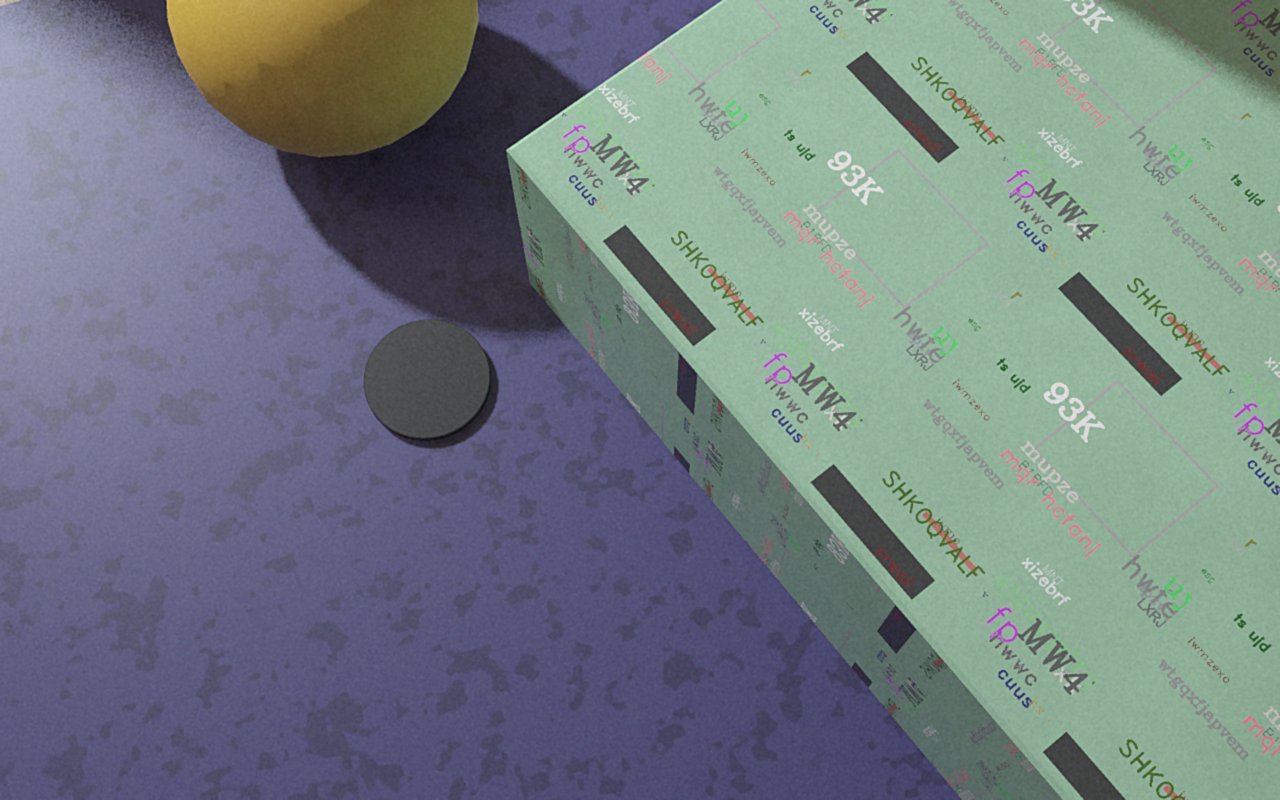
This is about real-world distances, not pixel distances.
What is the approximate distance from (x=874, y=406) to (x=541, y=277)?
8.4 cm

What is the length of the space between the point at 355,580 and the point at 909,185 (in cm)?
12.7

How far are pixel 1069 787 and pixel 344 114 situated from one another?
0.572 feet

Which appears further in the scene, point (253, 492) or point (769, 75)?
point (253, 492)

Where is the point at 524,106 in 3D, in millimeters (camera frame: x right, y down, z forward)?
(-24, -62, 336)

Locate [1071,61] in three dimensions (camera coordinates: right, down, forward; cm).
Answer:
(7.4, -5.8, 27.2)

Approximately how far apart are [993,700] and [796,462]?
0.047m

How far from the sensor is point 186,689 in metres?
0.295

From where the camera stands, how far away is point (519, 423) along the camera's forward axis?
0.312m

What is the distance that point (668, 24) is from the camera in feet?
1.122

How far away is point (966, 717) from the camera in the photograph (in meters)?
0.249

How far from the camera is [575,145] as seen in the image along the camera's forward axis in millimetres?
267

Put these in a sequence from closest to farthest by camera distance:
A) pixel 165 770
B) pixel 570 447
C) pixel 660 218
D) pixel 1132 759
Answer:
pixel 1132 759
pixel 660 218
pixel 165 770
pixel 570 447

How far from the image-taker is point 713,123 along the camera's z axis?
26.8 centimetres

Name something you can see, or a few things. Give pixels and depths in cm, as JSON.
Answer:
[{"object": "coin", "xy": [427, 380], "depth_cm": 31.3}]

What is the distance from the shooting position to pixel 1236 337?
0.837 ft

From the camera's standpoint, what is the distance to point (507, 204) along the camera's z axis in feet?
1.076

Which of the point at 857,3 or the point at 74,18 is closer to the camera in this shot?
the point at 857,3
